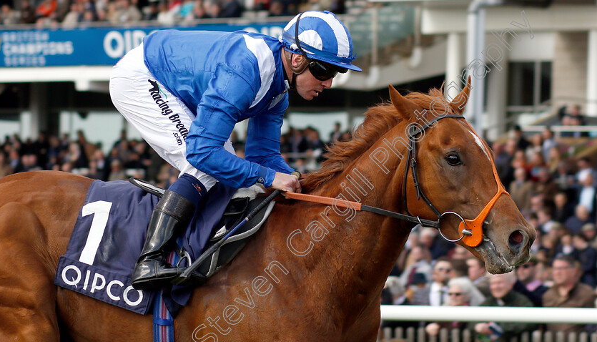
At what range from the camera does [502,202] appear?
470 cm

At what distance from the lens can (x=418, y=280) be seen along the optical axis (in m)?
10.5

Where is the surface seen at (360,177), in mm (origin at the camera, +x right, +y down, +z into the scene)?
(261, 25, 5305)

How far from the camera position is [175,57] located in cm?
565

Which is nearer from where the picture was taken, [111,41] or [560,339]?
[560,339]

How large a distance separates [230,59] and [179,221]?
70 cm

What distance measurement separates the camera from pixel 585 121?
17736 mm

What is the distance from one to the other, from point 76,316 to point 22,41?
22234 millimetres

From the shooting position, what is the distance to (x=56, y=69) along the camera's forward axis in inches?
1060

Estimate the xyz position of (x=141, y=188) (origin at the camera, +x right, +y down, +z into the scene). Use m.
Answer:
(-0.70, 0.08, 5.70)

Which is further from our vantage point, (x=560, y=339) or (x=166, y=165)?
(x=166, y=165)

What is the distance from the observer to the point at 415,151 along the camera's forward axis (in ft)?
16.5

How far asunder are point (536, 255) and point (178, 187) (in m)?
5.84

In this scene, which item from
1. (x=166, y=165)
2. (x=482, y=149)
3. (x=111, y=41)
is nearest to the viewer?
(x=482, y=149)

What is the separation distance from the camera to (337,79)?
2274 centimetres

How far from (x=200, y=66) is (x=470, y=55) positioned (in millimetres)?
8535

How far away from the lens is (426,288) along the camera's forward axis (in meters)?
10.0

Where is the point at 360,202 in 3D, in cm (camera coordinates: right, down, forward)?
(26, 13, 523)

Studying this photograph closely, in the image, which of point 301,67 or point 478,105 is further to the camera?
point 478,105

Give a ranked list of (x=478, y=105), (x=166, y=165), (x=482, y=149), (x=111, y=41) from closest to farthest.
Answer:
(x=482, y=149) < (x=478, y=105) < (x=166, y=165) < (x=111, y=41)

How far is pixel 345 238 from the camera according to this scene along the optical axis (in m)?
5.19

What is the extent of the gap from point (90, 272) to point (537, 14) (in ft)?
54.5

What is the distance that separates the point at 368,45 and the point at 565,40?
16.7 feet
